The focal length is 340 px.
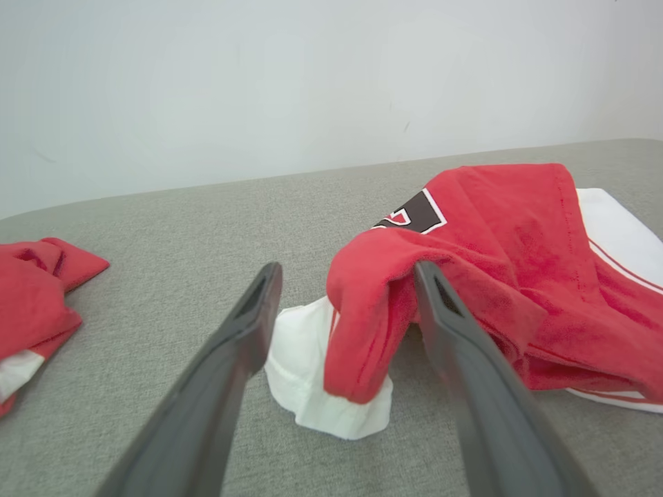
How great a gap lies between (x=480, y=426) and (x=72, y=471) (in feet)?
0.607

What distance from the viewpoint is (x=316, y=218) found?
1.006ft

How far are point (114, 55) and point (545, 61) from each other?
26.51 inches

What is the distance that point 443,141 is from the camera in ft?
1.976

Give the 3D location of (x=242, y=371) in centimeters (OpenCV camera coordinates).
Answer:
(-2.1, 2.9, 8.0)

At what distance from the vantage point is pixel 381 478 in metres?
0.151

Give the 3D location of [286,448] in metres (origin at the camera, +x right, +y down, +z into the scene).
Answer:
(-0.021, 0.094, 0.160)

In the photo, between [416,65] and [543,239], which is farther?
[416,65]

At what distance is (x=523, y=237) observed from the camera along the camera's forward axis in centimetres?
21.1

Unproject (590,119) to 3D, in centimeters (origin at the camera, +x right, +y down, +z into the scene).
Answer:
(52.3, -26.0, 64.7)

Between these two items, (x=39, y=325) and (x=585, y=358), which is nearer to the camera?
(x=585, y=358)

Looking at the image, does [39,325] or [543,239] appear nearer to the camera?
[39,325]

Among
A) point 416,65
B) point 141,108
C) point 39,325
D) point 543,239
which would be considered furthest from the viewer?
point 416,65

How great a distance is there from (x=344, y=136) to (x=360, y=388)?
0.499 m

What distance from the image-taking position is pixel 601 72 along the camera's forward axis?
0.597 metres

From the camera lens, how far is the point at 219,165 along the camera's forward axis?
0.530m

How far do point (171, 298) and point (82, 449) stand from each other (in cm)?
9.4

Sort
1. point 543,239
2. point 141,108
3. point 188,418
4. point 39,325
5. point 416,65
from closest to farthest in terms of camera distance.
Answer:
1. point 188,418
2. point 39,325
3. point 543,239
4. point 141,108
5. point 416,65

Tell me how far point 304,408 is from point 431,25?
55.6 cm

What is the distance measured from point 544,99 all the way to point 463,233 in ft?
1.956

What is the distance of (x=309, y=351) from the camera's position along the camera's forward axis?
0.489 ft

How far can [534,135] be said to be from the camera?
63.8 cm

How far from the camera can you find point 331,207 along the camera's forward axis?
12.76 inches
